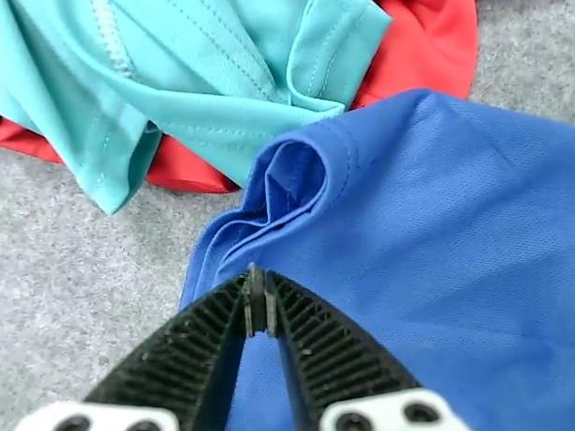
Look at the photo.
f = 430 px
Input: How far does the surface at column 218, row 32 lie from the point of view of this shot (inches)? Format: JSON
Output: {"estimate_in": 5.3}
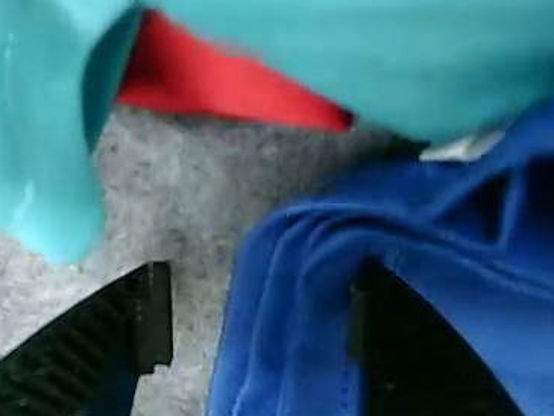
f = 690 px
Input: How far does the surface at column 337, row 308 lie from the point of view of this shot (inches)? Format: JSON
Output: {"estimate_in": 5.0}
